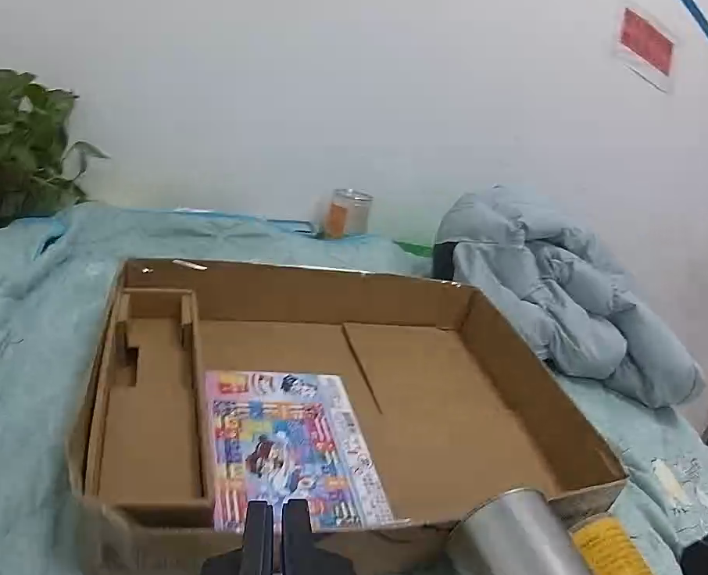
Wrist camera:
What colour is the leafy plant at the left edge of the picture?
Green

Check whether the distance from the camera to the small can seen at (345, 213) exceeds 2000 millimetres. (yes/no)
no

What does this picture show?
A shallow open cardboard box holding a smaller cardboard insert and a colourful printed item sits on a pale blue-green cloth, with cans, a plant and a puffy bundle around it.

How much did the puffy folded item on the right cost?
Can't tell from the photo

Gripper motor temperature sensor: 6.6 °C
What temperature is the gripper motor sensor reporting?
The gripper motor sensor reports 6.6 °C.

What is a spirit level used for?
It is used to check whether a surface is perfectly horizontal or vertical.

